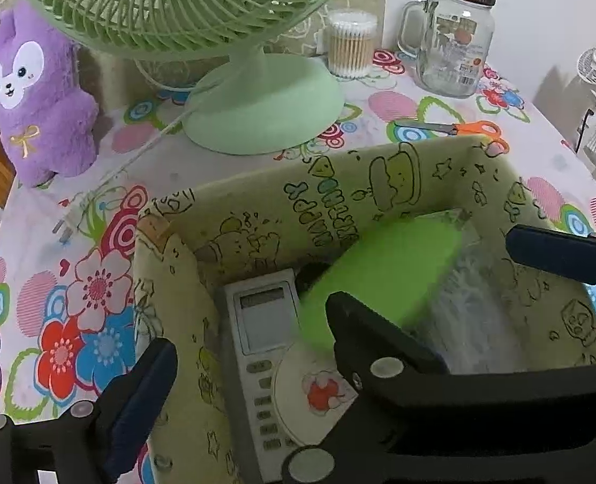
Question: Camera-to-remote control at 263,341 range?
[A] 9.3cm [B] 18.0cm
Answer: B

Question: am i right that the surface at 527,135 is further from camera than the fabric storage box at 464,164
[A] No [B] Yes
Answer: B

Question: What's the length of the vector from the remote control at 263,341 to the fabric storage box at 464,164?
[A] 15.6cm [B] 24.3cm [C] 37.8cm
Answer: A

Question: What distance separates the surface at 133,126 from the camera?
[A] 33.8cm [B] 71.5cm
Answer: A

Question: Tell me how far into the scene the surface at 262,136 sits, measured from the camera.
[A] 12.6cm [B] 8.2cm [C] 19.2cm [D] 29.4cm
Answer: D

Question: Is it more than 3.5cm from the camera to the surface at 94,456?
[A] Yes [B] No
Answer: A

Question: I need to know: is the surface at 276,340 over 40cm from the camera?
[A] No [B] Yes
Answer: A

